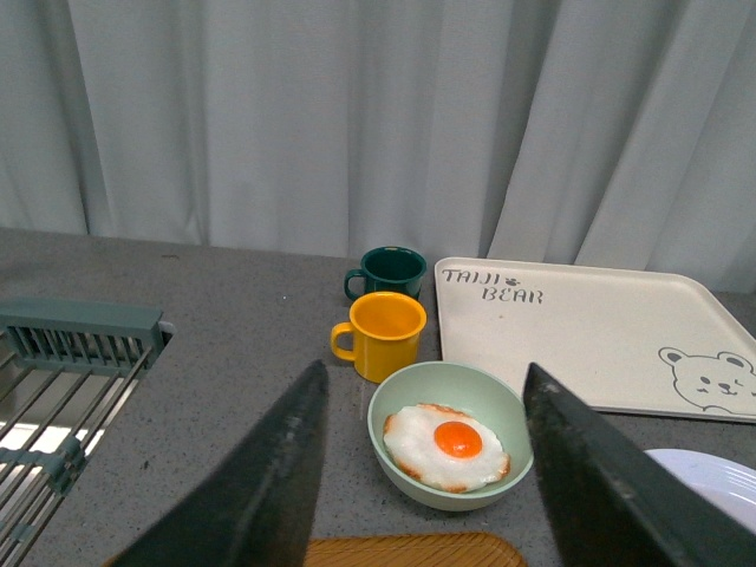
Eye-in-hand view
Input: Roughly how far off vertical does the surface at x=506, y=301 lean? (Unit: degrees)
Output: approximately 89°
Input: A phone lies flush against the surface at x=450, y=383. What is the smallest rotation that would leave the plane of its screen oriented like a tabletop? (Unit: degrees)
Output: approximately 65°
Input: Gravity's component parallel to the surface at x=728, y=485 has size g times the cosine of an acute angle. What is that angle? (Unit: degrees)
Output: approximately 57°
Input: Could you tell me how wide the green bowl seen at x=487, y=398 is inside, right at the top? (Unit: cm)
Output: approximately 12.7 centimeters
